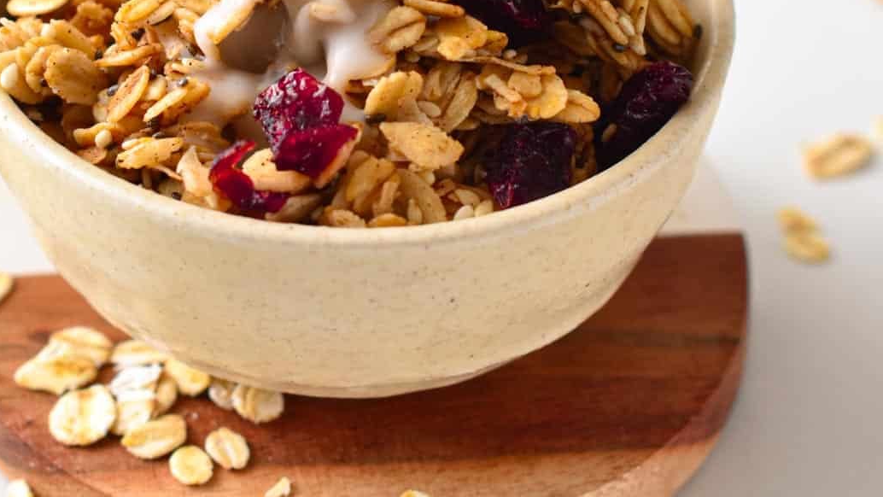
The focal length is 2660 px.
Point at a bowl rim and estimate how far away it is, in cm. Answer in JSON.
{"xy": [300, 233], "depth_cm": 37.9}
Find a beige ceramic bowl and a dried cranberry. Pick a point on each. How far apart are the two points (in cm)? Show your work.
Beige ceramic bowl: pixel (313, 270), depth ≈ 38.2 cm
Dried cranberry: pixel (642, 108), depth ≈ 40.6 cm
Difference across the image ≈ 5.4 cm
Depth difference = 40.6 − 38.2 = 2.4 cm
Distance = √(difference across the image² + depth difference²) = √(5.4² + 2.4²) = 5.9 cm
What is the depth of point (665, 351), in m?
0.439
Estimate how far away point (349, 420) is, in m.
0.427
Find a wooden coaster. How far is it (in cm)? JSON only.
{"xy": [361, 458], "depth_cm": 42.0}
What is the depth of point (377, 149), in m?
0.401
